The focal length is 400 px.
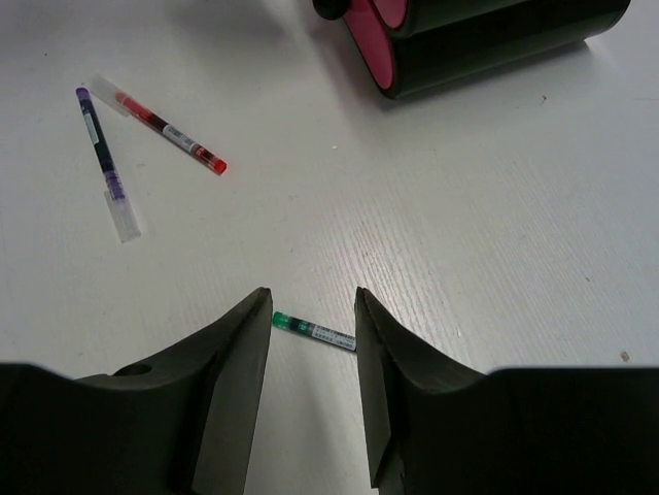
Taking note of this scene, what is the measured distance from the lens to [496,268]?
288mm

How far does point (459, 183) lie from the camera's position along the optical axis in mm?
309

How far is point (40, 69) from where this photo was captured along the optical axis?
34.3 centimetres

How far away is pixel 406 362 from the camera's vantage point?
0.082 m

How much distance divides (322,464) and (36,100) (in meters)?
0.363

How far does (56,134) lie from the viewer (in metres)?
0.323

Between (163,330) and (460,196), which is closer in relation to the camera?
(163,330)

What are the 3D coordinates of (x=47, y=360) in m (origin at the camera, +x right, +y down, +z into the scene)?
(-0.191, 0.072, 0.270)

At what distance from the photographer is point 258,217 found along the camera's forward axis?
30.1cm

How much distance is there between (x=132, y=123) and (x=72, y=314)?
6.17 inches

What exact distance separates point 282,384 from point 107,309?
134mm

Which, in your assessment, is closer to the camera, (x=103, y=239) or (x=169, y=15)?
(x=103, y=239)

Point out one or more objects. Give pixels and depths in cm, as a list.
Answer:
- green pen (314, 332): 26.8 cm

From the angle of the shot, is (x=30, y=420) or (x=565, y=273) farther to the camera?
(x=565, y=273)

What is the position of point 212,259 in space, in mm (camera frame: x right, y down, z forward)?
(-85, 4, 291)

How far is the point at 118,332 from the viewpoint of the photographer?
0.905ft

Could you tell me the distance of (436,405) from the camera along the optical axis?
45 millimetres

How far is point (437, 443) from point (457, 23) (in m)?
0.296
